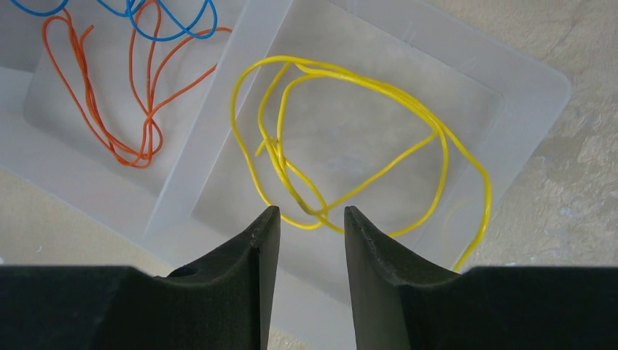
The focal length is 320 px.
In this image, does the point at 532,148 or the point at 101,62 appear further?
the point at 101,62

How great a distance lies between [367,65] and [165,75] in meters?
0.13

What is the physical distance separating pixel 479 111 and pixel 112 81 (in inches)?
9.38

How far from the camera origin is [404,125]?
0.646ft

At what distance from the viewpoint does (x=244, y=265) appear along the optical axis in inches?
3.17

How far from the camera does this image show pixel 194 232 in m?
0.21

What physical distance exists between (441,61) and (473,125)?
0.04m

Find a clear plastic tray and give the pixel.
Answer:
(532, 80)

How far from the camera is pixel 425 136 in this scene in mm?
196

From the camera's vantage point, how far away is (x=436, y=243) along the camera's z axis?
206 millimetres

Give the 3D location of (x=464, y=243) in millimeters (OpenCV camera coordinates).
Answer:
(97, 41, 203)

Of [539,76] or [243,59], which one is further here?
[243,59]

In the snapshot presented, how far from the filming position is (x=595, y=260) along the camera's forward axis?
0.20 m

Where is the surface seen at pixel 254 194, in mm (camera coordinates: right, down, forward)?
(-41, 9, 215)

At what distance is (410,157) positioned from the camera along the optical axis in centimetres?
19.9

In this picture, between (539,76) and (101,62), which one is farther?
(101,62)

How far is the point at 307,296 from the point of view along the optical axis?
0.21 m

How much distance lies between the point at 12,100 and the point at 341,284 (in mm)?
264
